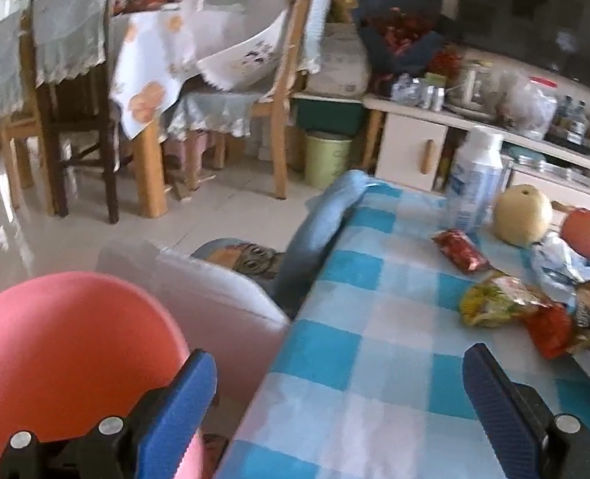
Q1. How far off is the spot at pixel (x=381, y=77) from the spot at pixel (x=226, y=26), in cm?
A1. approx. 65.1cm

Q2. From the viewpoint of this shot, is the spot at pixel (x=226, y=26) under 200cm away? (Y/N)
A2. Y

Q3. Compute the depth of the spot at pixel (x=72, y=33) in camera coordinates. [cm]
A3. approx. 83.5cm

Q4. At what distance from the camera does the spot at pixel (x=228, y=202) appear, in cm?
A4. approx. 145.6cm

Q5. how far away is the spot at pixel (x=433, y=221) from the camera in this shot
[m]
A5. approx. 0.435m

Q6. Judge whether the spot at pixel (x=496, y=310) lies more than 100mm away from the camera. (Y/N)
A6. Y

